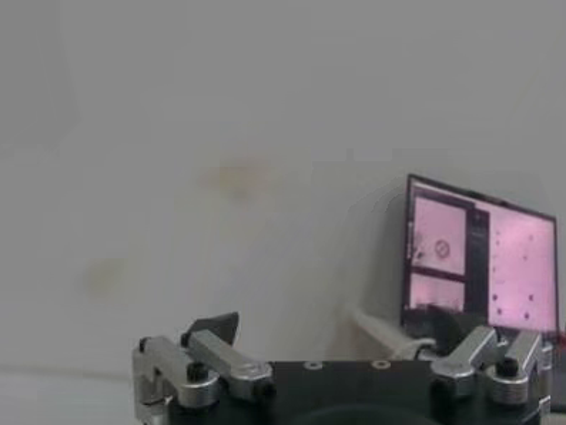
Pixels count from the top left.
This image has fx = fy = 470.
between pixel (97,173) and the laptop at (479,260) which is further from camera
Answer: The laptop at (479,260)
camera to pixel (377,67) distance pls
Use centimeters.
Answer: 79.1cm
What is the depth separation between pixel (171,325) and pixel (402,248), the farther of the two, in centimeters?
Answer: 10.8cm
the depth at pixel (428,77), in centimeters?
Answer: 82.0cm
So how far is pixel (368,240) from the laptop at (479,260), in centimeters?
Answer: 19.7cm
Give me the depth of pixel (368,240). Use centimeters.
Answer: 80.0cm
